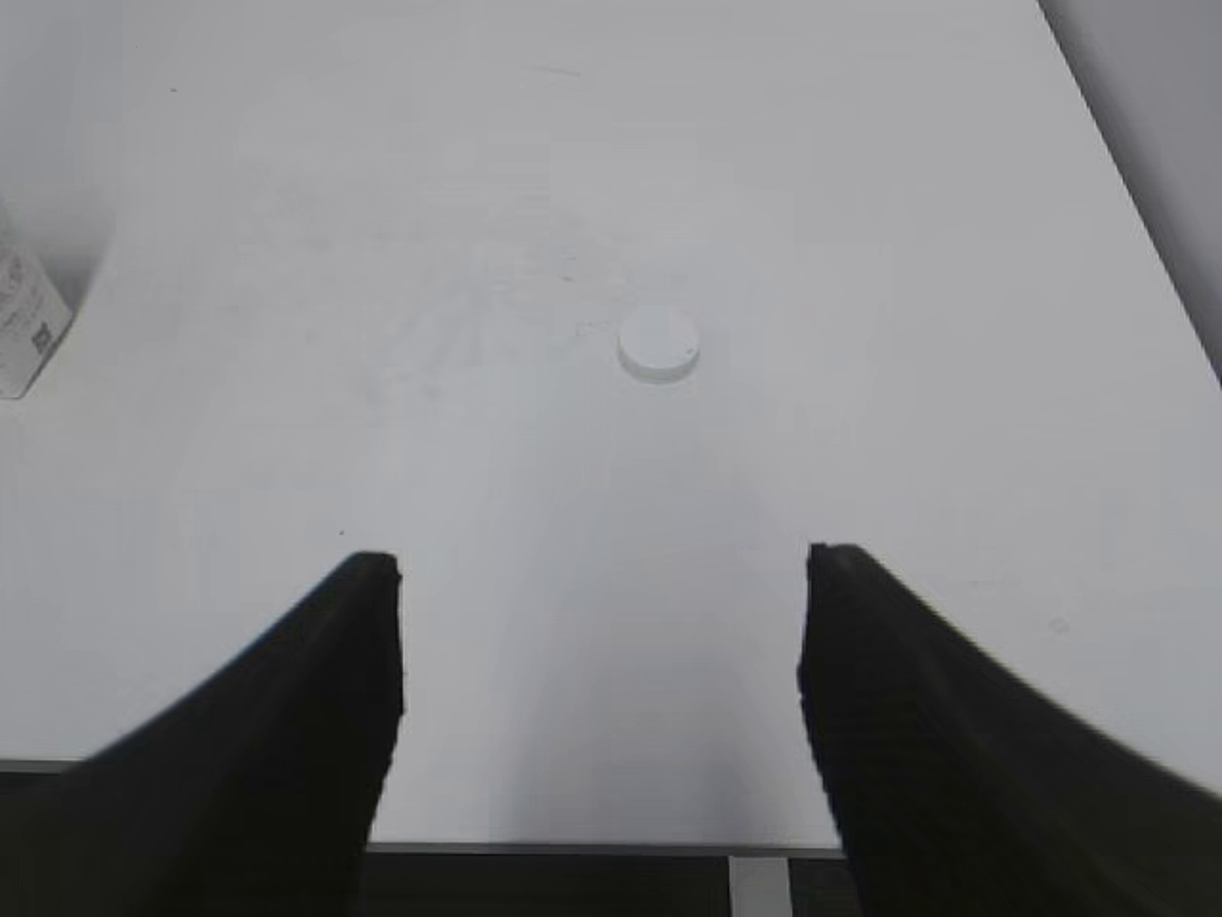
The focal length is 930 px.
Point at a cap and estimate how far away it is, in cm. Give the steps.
Pixel: (659, 344)
Endpoints: (617, 344), (699, 344)
Apparent size = 699 - 617 = 82 px
Real size ≈ 3.9 cm
Depth = focal length × real size / apparent size = 930 × 3.9 / 82 = 44.2 cm
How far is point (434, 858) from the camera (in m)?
0.321
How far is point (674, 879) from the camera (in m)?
0.322
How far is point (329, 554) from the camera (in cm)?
37.9
